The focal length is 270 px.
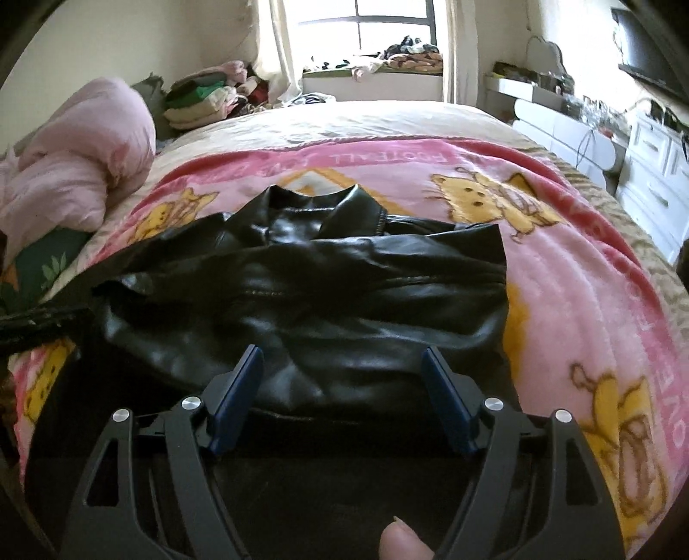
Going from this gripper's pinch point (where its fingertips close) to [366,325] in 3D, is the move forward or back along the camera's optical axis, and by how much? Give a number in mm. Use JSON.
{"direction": "forward", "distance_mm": 55}

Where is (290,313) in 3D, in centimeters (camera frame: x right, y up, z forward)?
(-3.8, -2.2, 19.2)

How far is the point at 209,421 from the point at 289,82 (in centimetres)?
266.4

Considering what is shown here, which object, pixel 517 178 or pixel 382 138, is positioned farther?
pixel 382 138

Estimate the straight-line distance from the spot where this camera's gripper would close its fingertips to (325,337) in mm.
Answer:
52

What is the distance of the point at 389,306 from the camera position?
189mm

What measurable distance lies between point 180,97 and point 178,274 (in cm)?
202.3

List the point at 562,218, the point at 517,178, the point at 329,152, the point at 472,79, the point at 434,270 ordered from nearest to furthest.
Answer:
the point at 434,270 → the point at 562,218 → the point at 517,178 → the point at 329,152 → the point at 472,79

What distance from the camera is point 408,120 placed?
786mm

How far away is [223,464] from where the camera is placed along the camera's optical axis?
0.13 meters

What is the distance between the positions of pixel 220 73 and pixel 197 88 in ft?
0.97

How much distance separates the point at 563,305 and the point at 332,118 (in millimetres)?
1020

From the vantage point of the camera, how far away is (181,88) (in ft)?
4.20

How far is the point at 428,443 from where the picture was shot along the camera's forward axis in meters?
0.13

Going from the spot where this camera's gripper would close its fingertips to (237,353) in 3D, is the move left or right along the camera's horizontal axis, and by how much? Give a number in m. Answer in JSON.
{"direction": "left", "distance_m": 0.078}

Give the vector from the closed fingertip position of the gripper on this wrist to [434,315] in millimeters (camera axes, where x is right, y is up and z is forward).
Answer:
(64, 14, 49)

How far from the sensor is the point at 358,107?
42.50 inches

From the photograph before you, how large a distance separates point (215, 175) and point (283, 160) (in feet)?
0.54

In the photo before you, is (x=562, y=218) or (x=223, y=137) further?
(x=223, y=137)

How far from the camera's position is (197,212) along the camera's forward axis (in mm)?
408

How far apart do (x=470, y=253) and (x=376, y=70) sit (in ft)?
8.73

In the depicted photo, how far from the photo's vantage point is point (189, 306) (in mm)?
208

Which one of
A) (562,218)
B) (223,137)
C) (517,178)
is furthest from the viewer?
(223,137)

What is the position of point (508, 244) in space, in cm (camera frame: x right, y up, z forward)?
(19.2, 4.5, 26.1)

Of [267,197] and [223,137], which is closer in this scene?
[267,197]

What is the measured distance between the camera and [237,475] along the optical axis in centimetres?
12.4

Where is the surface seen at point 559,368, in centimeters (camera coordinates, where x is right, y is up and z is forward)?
(17.5, -6.8, 15.2)
